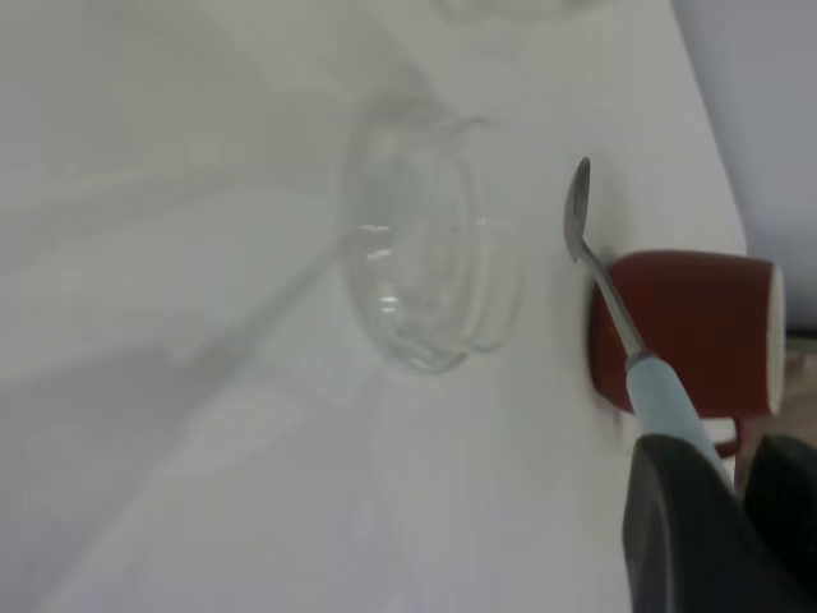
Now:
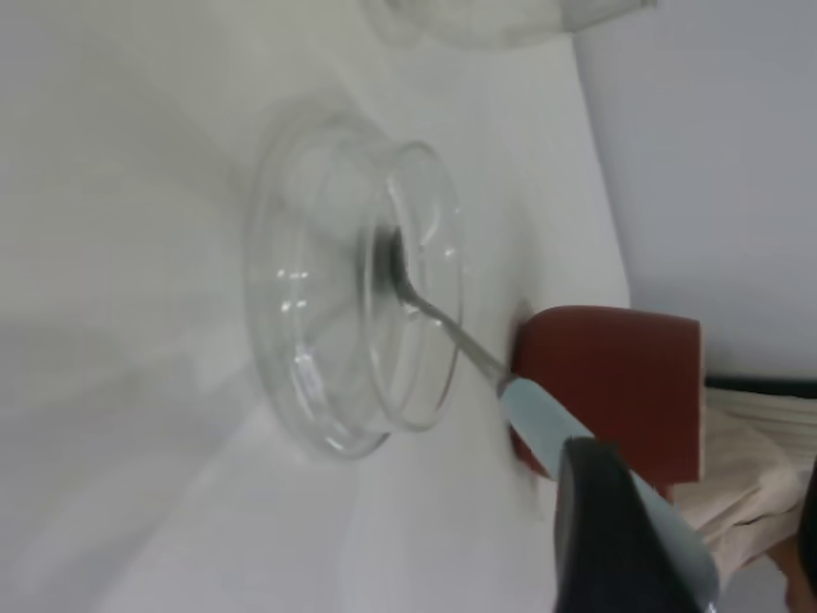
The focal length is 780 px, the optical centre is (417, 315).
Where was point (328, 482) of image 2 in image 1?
[413, 391]
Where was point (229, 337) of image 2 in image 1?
[330, 277]
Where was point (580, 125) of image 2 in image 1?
[677, 75]
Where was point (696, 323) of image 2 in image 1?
[769, 267]
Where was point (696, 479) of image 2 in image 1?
[767, 413]
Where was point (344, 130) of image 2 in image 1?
[420, 111]
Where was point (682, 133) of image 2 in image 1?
[789, 75]
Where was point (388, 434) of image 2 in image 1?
[465, 355]
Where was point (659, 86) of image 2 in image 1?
[761, 30]
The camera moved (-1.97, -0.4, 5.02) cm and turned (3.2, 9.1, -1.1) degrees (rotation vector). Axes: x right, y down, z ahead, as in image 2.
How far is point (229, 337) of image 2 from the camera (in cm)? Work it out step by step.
Same point in image 1: (330, 277)
Lens distortion: small
Corrected for the turn = (330, 277) rotated by (-3.2, -9.1, 1.1) degrees = (202, 317)
Disparity in x = 202 - 229 = -27 px
Pixels from centre = 202 - 417 = -215 px
Depth = (focal length * move right - pixels from centre * move ahead) / disparity = (780 * (-1.97) - (-215) * 5.02) / (-27) = (-1536.6 - (-1079.3)) / (-27) = -457.3 / (-27) = 16.9 cm
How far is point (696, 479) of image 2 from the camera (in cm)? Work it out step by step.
Same point in image 1: (767, 413)
Lens distortion: small
Corrected for the turn = (767, 413) rotated by (-3.2, -9.1, 1.1) degrees = (627, 456)
Disparity in x = 627 - 696 = -69 px
Pixels from centre = 627 - 417 = 210 px
Depth = (focal length * move right - pixels from centre * move ahead) / disparity = (780 * (-1.97) - 210 * 5.02) / (-69) = (-1536.6 - 1054.2) / (-69) = -2590.8 / (-69) = 37.5 cm
